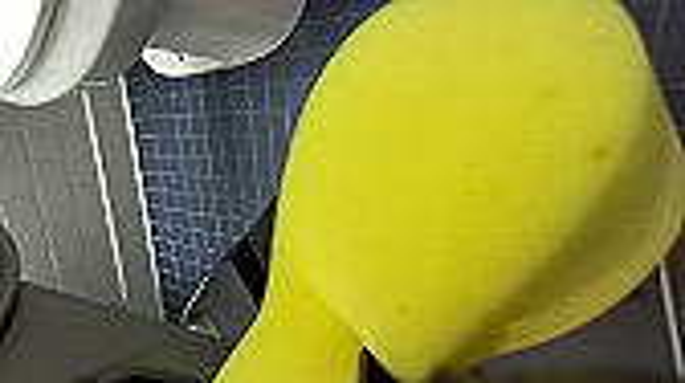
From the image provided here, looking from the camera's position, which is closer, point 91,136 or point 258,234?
point 258,234

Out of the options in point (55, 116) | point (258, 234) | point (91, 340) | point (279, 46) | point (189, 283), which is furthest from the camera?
point (189, 283)

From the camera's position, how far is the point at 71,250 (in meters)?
0.975

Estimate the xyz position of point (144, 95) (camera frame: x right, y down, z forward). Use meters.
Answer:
(-0.539, -0.284, 1.016)

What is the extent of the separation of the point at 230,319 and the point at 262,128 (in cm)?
43.1

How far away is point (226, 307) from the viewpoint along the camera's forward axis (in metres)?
0.555

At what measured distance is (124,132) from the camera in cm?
107.3

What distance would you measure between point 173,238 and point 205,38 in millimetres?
687

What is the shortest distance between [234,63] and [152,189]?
0.556m

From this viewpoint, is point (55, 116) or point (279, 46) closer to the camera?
point (279, 46)

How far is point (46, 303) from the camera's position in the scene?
0.241 metres

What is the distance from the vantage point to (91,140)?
1000 mm

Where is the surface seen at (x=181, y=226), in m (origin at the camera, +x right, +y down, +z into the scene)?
(-0.455, 0.095, 1.069)

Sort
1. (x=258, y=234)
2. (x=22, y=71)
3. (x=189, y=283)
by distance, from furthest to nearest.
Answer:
(x=189, y=283), (x=258, y=234), (x=22, y=71)

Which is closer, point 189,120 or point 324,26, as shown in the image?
point 324,26

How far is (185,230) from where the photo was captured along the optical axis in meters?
1.061

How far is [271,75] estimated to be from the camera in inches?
30.08

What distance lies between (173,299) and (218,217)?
0.428m

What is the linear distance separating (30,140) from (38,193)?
134 millimetres

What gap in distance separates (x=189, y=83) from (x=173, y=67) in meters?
0.052

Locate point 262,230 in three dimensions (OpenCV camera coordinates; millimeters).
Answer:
(-109, 56, 557)

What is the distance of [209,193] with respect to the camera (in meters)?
0.963

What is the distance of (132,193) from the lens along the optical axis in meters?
1.108
